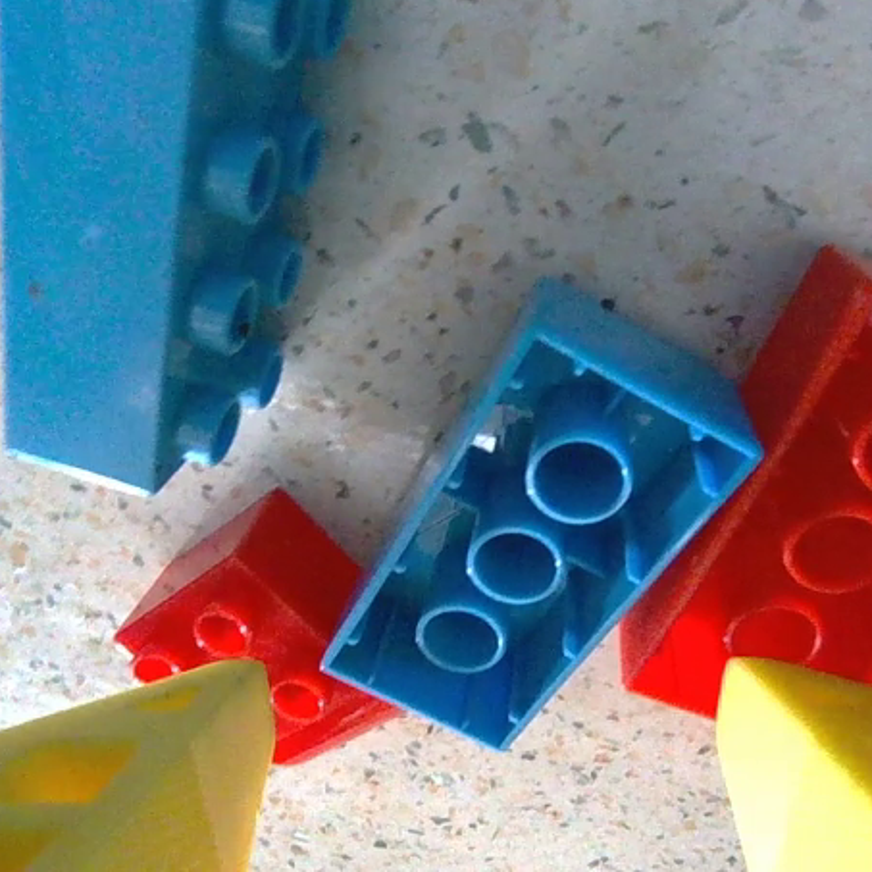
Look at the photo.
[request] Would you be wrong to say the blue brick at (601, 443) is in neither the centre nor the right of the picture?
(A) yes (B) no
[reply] A
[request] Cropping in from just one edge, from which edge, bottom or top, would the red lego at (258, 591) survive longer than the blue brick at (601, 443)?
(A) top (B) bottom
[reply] A
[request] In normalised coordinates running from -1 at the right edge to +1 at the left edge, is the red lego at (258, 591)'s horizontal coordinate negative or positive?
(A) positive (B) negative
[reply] A
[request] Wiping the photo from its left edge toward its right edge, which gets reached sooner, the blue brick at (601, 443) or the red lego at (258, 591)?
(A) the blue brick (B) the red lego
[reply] B
